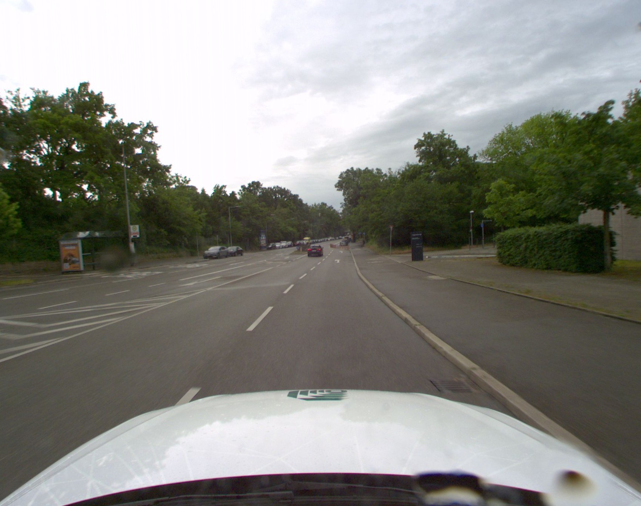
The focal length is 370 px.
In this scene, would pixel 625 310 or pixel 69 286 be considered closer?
pixel 625 310

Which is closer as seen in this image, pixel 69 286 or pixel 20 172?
pixel 69 286

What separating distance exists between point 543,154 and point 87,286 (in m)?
19.7

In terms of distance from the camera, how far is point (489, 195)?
69.1 ft

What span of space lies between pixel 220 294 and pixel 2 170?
2525 centimetres

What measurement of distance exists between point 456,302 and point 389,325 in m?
2.82

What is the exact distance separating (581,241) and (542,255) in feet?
8.04

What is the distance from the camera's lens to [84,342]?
240 inches

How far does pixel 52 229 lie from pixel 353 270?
2403 centimetres

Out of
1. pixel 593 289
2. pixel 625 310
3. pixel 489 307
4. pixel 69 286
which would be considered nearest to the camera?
pixel 625 310

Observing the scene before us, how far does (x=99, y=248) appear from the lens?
34047 mm

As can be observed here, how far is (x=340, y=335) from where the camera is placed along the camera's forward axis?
21.8ft

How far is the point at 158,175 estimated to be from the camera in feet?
129

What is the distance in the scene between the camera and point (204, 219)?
6096 cm

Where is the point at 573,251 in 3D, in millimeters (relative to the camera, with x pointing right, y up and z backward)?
(9262, 44, -13607)

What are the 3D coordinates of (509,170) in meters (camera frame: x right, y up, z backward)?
(20.73, 8.95, -40.77)

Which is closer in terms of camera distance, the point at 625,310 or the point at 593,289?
the point at 625,310

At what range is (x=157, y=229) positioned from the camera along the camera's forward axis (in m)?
45.1

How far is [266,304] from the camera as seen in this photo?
10.2m

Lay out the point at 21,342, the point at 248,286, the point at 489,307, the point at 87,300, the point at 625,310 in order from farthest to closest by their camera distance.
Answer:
the point at 248,286
the point at 87,300
the point at 489,307
the point at 625,310
the point at 21,342

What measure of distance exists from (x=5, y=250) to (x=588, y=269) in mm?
33218

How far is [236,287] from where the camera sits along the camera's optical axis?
15.0m

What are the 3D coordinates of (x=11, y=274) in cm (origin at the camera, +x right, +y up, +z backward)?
(-2035, -141, -2355)
